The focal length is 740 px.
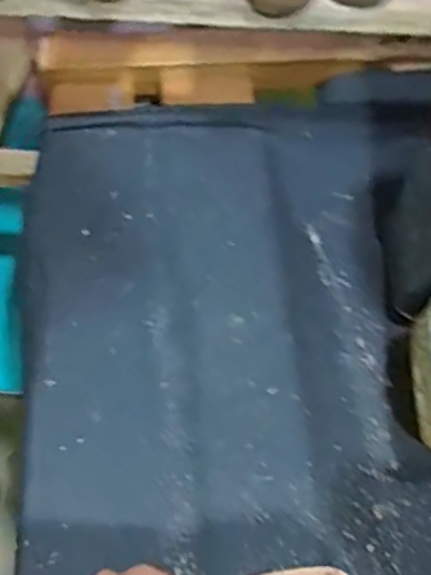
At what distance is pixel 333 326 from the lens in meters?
0.66

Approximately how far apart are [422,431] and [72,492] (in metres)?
0.26

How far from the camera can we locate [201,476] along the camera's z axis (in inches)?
21.88

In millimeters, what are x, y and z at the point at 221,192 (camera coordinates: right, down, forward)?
(5, -86, 681)

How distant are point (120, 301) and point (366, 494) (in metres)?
0.25

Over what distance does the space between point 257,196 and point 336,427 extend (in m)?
0.22

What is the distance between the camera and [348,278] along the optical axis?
0.70 metres

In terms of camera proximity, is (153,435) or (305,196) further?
(305,196)

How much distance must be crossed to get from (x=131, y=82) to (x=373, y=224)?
0.903 ft

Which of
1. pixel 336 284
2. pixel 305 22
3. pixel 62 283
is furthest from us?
pixel 336 284

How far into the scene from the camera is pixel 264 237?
2.178 ft

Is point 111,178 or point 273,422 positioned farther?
point 111,178

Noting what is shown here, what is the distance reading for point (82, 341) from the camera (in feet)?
1.94

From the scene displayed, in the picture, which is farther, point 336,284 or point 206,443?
point 336,284

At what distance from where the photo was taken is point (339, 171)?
28.47 inches

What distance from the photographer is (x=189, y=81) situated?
74.7 centimetres

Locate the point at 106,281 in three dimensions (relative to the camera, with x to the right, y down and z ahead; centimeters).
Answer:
(-9.4, -0.5, 62.6)

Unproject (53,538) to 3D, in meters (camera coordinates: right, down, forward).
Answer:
(-0.118, 0.183, 0.521)

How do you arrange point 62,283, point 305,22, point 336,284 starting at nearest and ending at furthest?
point 305,22 < point 62,283 < point 336,284

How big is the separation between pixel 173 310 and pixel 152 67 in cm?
26.6

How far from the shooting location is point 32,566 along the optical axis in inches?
19.94

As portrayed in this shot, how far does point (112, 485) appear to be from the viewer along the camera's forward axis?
0.55m

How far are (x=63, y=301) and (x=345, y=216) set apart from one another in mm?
287
